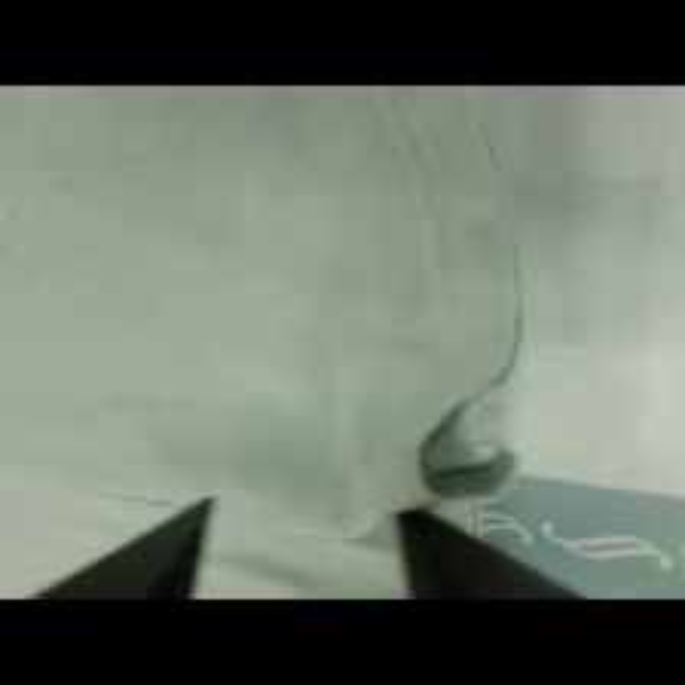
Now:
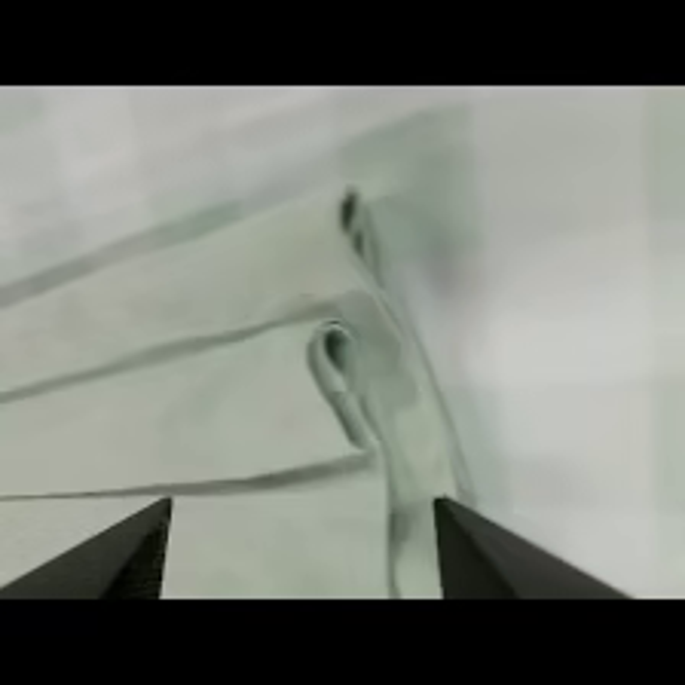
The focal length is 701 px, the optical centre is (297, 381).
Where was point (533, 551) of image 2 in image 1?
on the gripper
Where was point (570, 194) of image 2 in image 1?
out of view
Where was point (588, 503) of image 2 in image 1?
out of view
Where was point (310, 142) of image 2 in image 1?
out of view
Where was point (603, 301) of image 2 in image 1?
out of view
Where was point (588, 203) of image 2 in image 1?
out of view
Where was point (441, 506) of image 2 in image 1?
on the gripper
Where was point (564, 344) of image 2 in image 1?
out of view
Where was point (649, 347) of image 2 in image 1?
out of view
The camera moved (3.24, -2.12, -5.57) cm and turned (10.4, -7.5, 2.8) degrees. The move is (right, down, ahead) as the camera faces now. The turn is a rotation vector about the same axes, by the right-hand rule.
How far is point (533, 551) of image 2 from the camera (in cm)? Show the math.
Match in image 1: it moves with the camera, so can't triangulate
Depth by eye ~ 15.5 cm
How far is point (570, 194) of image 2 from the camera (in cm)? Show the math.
Match in image 1: out of view, so can't triangulate
Depth by eye ~ 17.7 cm
